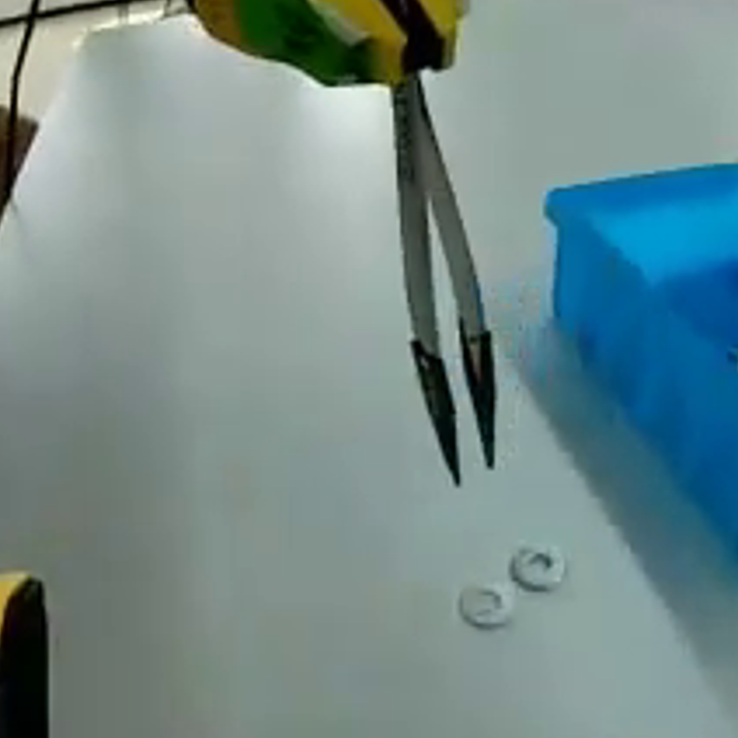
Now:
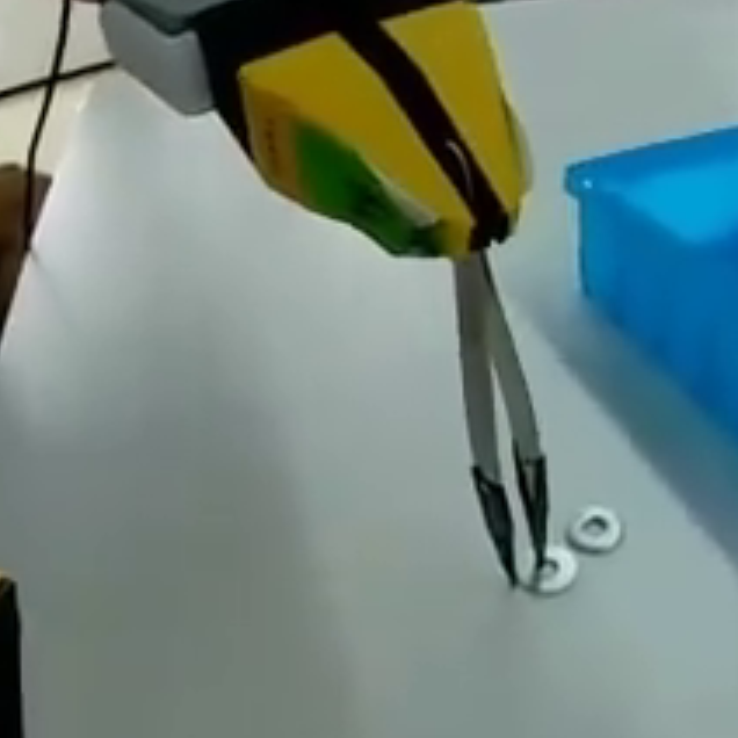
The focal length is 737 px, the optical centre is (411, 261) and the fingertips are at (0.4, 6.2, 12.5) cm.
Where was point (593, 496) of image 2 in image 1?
[541, 533]
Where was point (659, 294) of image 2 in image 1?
[628, 334]
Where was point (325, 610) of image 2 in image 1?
[273, 616]
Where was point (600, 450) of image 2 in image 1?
[553, 485]
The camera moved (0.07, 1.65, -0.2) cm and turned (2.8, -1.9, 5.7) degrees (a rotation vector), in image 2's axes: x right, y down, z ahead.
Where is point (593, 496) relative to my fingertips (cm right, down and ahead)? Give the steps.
Same point in image 1: (541, 533)
Lens distortion: noticeable, but triangulation still works here
With the camera's turn undone = (541, 533) rotated by (-2.8, 1.9, -5.7) degrees = (598, 561)
Shift in y = 561 - 496 = 65 px
Pixels from centre = 561 - 261 = 300 px
Depth = (focal length * move down - pixels from centre * move ahead) / shift = (737 * 1.65 - 300 * (-0.2)) / 65 = (1216.05 - (-60)) / 65 = 1276.05 / 65 = 19.6 cm
Right of the camera ~ 5.2 cm
Down from the camera ~ 6.7 cm
Offset = (right, down, depth) - fingertips = (5.2, 6.7, 19.6) - (0.4, 6.2, 12.5) = (4.8, 0.5, 7.1) cm
Between the fingers? no
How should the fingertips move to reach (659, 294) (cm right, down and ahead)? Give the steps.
Same point in image 1: (628, 334)
Lens distortion: small
With the camera's turn undone = (628, 334) rotated by (-2.8, 1.9, -5.7) degrees = (664, 348)
Shift in y = 348 - 294 = 54 px
Pixels from centre = 348 - 261 = 87 px
Depth = (focal length * move down - pixels from centre * move ahead) / shift = (737 * 1.65 - 87 * (-0.2)) / 54 = (1216.05 - (-17.4)) / 54 = 1233.45 / 54 = 22.8 cm
Right of the camera ~ 8.0 cm
Down from the camera ~ 1.1 cm
Offset = (right, down, depth) - fingertips = (8.0, 1.1, 22.8) - (0.4, 6.2, 12.5) = (7.6, -5.1, 10.3) cm
Between the fingers? no
